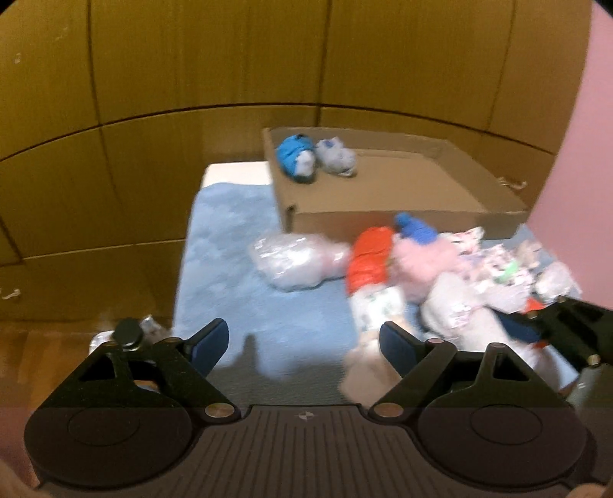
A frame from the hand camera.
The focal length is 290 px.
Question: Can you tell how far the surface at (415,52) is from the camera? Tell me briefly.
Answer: From the lens, the surface at (415,52) is about 32.0cm away.

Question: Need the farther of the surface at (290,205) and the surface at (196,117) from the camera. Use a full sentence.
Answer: Comparing the surface at (196,117) and the surface at (290,205), the more distant object is the surface at (196,117).

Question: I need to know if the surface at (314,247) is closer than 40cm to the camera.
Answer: yes

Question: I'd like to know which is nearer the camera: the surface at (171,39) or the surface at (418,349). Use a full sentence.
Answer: Of the surface at (171,39) and the surface at (418,349), the shallower in depth is the surface at (418,349).

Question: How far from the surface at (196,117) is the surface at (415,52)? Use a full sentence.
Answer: The distance of the surface at (415,52) from the surface at (196,117) is about 33.7cm.

